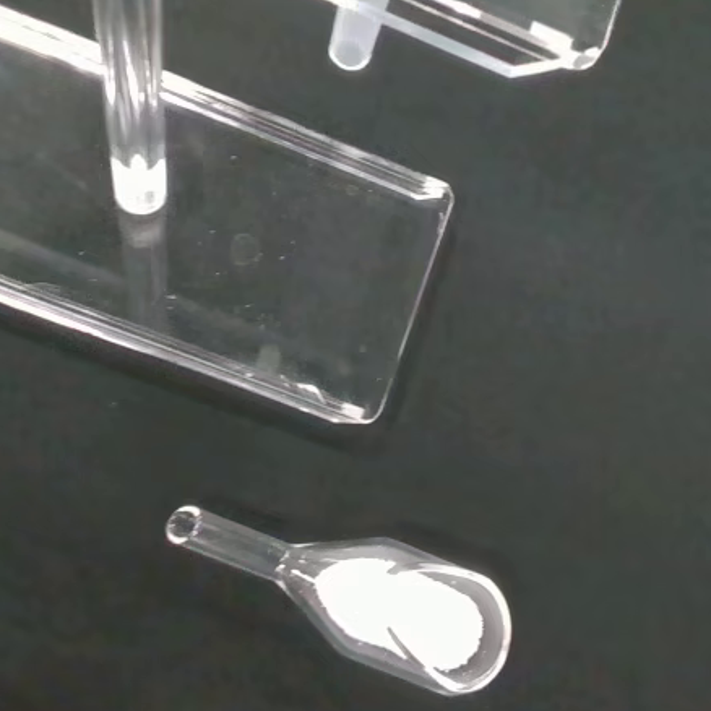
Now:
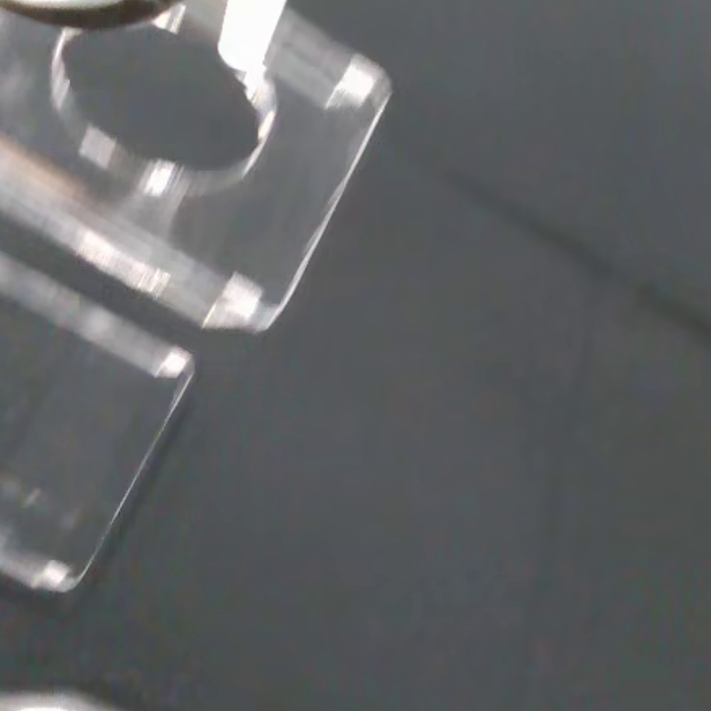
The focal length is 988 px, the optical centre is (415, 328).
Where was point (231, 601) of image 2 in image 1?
[530, 429]
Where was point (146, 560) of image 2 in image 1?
[438, 394]
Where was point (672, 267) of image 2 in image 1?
out of view
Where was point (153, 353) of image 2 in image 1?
[409, 183]
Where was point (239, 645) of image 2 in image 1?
[545, 473]
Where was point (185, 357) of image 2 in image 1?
[442, 185]
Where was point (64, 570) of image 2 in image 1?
[361, 404]
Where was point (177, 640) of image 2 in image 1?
[482, 472]
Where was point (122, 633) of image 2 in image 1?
[426, 468]
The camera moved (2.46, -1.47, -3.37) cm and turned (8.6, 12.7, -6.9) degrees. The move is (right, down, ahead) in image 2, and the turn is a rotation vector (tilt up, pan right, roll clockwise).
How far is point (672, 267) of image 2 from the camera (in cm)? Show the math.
Match in image 1: out of view, so can't triangulate
Estimated depth ≈ 57.4 cm
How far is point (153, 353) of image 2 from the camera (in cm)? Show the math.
Match in image 1: (409, 183)
Lens distortion: small
Corrected for the turn = (409, 183) rotated by (-8.6, -12.7, 6.9) degrees = (196, 318)
Disparity in x = 196 - 153 = 43 px
Pixels from centre = 196 - 415 = -219 px
Depth = (focal length · move right - pixels from centre · move ahead) / disparity = (988 · 2.46 - (-219) · (-3.37)) / 43 = (2430.48 - 738.03) / 43 = 1692.45 / 43 = 39.4 cm
